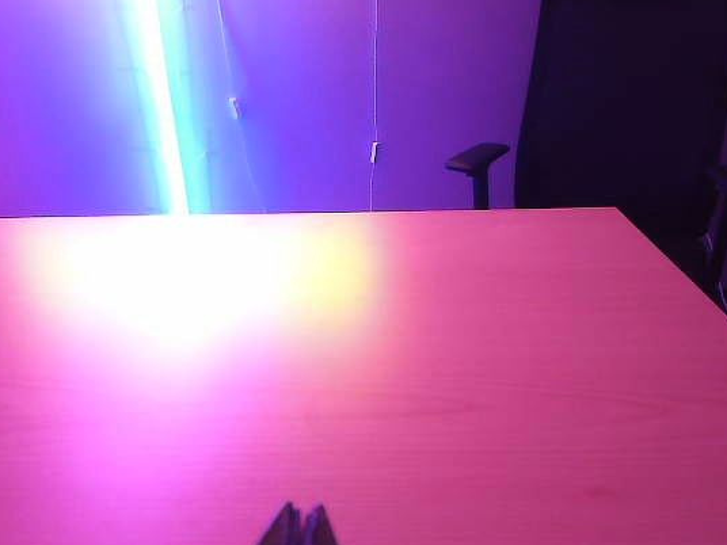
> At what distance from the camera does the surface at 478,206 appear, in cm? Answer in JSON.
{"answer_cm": 156.2}
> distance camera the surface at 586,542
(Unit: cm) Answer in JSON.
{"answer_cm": 28.9}
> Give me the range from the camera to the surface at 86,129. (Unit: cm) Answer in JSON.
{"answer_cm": 185.1}
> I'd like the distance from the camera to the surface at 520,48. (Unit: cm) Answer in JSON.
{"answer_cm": 175.6}
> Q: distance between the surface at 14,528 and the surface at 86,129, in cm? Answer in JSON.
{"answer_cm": 176.4}
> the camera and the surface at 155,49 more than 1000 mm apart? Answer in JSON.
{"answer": true}
